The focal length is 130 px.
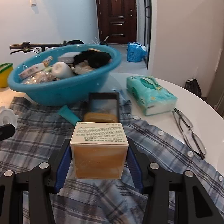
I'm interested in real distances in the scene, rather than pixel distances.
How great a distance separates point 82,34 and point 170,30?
1.871 metres

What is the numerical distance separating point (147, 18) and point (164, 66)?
1448 millimetres

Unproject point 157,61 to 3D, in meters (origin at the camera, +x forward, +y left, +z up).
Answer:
(1.312, -0.545, 0.579)

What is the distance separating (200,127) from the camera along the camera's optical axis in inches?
9.97

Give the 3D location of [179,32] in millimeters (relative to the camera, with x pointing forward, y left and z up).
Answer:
(1011, -772, 852)

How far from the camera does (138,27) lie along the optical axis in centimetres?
299.0

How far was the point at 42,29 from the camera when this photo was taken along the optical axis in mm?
1018

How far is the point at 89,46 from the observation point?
0.428m

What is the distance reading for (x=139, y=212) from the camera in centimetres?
13.2

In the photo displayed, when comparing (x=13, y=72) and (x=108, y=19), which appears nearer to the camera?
(x=13, y=72)

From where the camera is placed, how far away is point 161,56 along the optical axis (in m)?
1.258

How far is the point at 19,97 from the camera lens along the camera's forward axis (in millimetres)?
304

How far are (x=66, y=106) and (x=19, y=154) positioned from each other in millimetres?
156

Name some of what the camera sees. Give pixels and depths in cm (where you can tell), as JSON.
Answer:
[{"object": "dark wooden door", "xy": [116, 12], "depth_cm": 286.0}, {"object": "tissue pack", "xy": [151, 96], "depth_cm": 26.5}, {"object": "small beige box", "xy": [99, 146], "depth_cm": 10.3}, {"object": "table", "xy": [220, 120]}]

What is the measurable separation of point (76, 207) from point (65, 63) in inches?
11.74

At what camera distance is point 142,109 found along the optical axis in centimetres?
28.6

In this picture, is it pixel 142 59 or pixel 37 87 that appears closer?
pixel 37 87

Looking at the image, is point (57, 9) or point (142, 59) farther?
point (142, 59)
